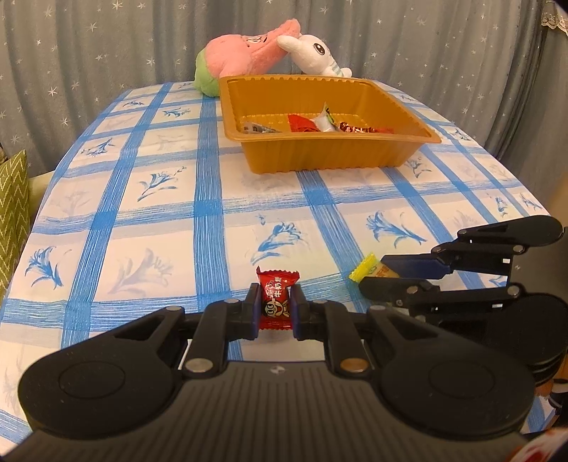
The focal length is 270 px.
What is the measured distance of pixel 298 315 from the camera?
0.10m

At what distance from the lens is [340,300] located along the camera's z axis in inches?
7.50

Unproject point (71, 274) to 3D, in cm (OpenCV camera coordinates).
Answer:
(-18.4, 4.4, 18.2)

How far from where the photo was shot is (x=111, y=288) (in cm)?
18.0

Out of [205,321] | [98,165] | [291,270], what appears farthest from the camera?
[98,165]

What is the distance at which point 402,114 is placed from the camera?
0.34 metres

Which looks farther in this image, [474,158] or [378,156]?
[474,158]

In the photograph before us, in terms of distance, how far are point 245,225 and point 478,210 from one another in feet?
1.00

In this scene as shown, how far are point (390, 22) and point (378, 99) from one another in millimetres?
558

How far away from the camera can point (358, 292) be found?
0.20 meters

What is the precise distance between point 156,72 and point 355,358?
79.1 centimetres

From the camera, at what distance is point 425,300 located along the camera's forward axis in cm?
12.4

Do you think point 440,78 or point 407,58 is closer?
point 407,58

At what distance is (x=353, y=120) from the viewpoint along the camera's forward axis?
42.2 cm

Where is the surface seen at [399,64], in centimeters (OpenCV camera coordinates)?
(43.2, -56.6, 73.4)

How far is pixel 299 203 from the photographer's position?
266 millimetres

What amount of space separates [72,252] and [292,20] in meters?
0.54

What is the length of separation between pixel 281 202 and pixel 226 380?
222mm

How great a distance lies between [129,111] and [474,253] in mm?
584

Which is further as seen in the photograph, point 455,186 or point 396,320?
point 455,186

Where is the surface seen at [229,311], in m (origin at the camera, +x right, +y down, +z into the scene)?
(-0.018, 0.033, 0.095)

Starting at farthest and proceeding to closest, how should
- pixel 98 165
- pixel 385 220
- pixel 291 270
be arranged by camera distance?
pixel 98 165
pixel 385 220
pixel 291 270

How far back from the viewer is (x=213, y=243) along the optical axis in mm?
223
